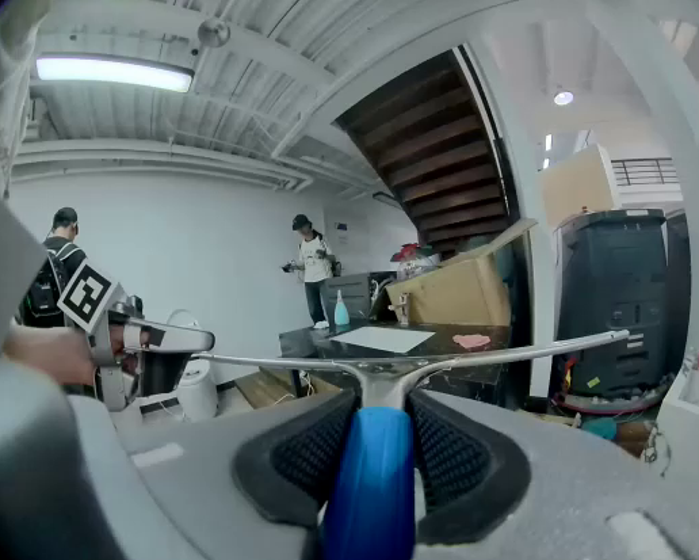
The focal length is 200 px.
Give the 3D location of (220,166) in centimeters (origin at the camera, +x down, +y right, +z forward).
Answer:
(-128.3, -149.2, 204.9)

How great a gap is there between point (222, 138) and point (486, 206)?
3.166 metres

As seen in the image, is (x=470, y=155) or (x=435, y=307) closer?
(x=435, y=307)

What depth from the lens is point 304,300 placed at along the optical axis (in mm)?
2922

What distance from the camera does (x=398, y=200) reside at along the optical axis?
2.407 m

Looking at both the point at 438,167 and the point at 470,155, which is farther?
the point at 438,167

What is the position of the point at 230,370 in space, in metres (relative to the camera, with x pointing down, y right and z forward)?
(0.993, -1.371, 2.092)

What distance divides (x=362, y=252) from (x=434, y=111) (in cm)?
257.2

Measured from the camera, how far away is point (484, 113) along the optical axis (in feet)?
4.573

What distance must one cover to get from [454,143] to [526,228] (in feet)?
5.264

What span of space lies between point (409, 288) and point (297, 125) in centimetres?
182.6

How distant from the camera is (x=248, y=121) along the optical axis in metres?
1.807

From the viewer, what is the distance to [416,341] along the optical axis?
0.709 m

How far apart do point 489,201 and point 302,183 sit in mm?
2412

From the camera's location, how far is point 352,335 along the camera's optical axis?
0.900 m

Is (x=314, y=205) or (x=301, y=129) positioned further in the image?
(x=314, y=205)

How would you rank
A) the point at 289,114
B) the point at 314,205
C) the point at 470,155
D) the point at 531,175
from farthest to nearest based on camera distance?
the point at 314,205 → the point at 289,114 → the point at 470,155 → the point at 531,175

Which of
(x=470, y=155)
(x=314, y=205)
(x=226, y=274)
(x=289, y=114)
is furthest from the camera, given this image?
(x=314, y=205)

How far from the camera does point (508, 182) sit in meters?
1.878

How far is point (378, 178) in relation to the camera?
116.06 inches

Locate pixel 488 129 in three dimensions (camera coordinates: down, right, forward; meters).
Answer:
(-1.413, 1.194, 1.377)

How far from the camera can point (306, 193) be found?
3.076 metres

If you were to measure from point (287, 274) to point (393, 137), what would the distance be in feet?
6.846
